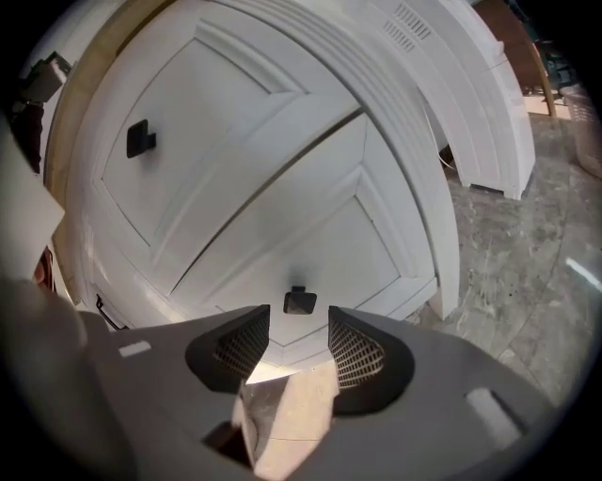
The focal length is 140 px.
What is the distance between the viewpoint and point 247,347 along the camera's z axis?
7.3 centimetres
